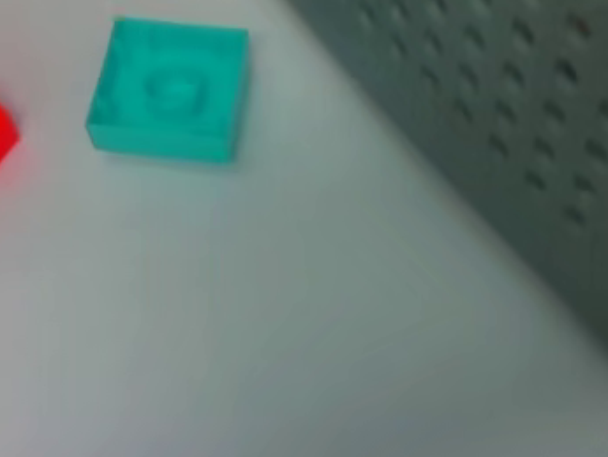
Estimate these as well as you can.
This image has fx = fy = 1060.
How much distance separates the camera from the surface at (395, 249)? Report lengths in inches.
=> Approximately 9.2 inches.
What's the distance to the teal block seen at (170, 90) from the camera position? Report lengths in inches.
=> Approximately 9.7 inches.
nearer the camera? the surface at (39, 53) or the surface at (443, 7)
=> The surface at (443, 7).
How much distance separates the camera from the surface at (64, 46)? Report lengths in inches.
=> Approximately 10.5 inches.
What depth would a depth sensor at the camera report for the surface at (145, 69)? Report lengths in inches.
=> Approximately 9.8 inches.
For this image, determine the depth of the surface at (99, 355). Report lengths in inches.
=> Approximately 8.8 inches.
